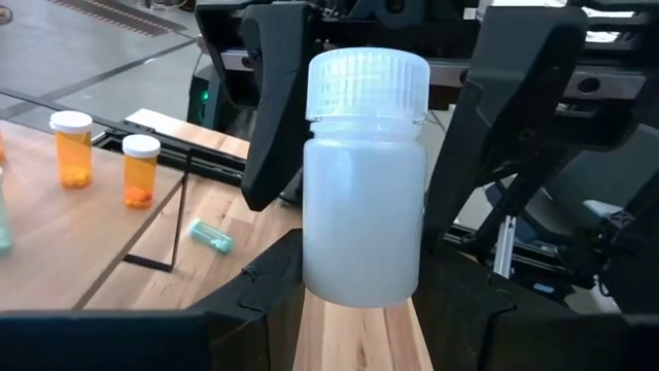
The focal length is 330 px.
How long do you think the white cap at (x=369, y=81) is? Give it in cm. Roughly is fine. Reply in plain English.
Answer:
The object referred to as the white cap at (x=369, y=81) is roughly 3 centimetres long.
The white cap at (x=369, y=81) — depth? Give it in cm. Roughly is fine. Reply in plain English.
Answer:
From the viewpoint of this photo, the white cap at (x=369, y=81) is 8 centimetres away.
